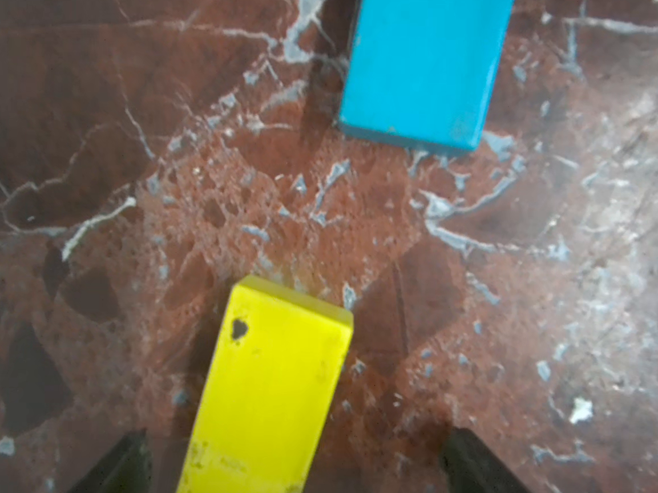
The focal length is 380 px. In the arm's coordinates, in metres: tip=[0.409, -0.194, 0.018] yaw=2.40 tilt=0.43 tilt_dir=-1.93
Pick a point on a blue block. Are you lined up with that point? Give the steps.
Blue block: at (435, 11)
Where the gripper would land: (298, 448)
Error right in the picture ~ 0.029 m
Error up in the picture ~ 0.093 m
Picture right, in the arm's axes = (cos(yaw), sin(yaw)) = (cos(2.40), sin(2.40)) = (-0.737, 0.675)
Picture up, in the arm's axes = (-sin(yaw), cos(yaw)) = (-0.675, -0.737)
Move = error right * picture right + error up * picture up = 0.029 * (-0.737, 0.675) + 0.093 * (-0.675, -0.737) = (-0.084, -0.049) m
Goal = tip + move = (0.409, -0.194) + (-0.084, -0.049) = (0.325, -0.243) m
Length of the move = sqrt((-0.084)**2 + (-0.049)**2) = 0.097 m
Lined up (within 0.02 m)? 0.097 >= 0.02, so no
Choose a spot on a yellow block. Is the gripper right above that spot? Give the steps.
Yellow block: at (255, 424)
Where the gripper would land: (298, 448)
Error right in the picture ~ -0.009 m
Error up in the picture ~ 0.008 m
Picture right, in the arm's axes = (cos(yaw), sin(yaw)) = (cos(2.40), sin(2.40)) = (-0.737, 0.675)
Picture up, in the arm's axes = (-sin(yaw), cos(yaw)) = (-0.675, -0.737)
Move = error right * picture right + error up * picture up = -0.009 * (-0.737, 0.675) + 0.008 * (-0.675, -0.737) = (0.001, -0.012) m
Goal = tip + move = (0.409, -0.194) + (0.001, -0.012) = (0.410, -0.206) m
Length of the move = sqrt(0.001**2 + (-0.012)**2) = 0.012 m
Lined up (within 0.02 m)? 0.012 < 0.02, so yes
